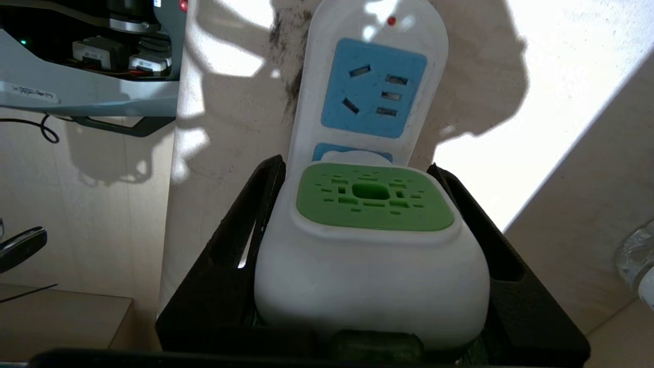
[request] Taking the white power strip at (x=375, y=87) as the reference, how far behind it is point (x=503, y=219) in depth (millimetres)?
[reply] 82 mm.
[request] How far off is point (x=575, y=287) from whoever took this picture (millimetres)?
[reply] 247 mm.
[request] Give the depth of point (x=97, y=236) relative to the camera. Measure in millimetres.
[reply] 1152 mm.
